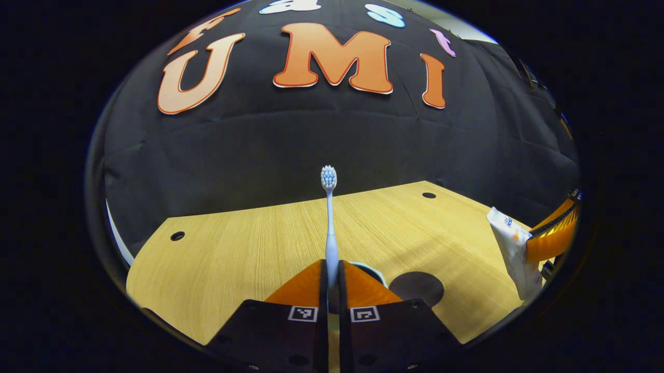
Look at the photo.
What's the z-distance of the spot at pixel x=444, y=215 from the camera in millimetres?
403

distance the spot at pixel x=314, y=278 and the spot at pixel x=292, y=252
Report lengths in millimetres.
234

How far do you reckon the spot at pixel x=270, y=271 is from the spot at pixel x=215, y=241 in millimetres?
200

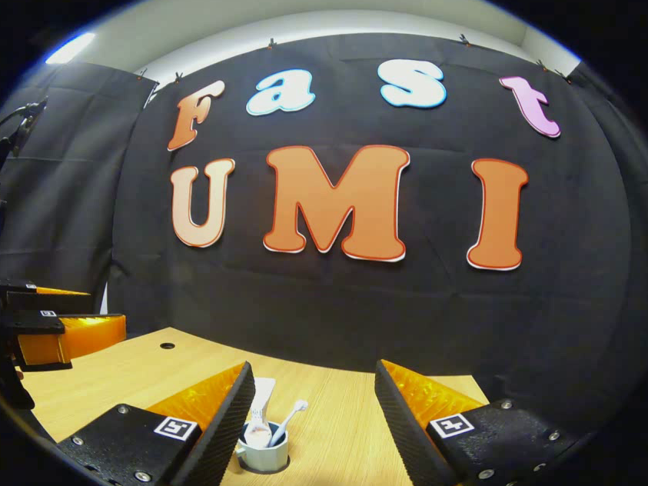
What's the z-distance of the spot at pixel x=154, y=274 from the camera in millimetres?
787

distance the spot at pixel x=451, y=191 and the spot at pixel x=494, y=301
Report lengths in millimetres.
323

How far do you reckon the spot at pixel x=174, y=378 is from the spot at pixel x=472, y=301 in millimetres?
818

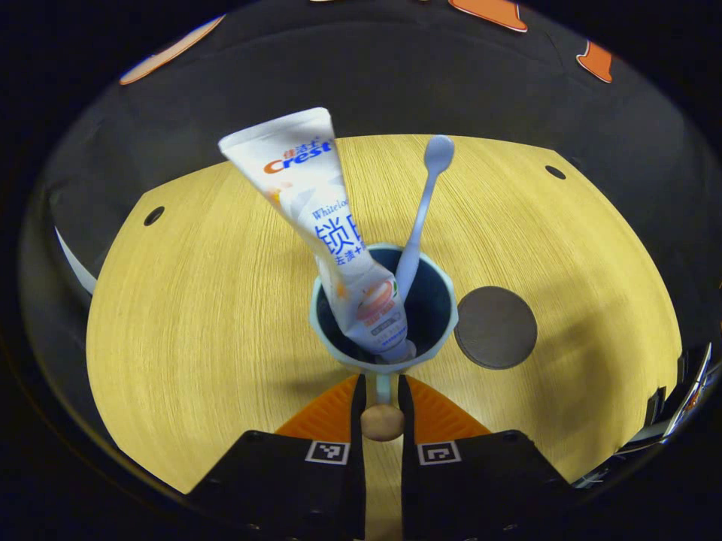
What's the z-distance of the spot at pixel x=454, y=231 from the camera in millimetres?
293

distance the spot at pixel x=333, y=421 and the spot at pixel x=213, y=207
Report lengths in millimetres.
428

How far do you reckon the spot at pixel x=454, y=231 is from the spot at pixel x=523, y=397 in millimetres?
242

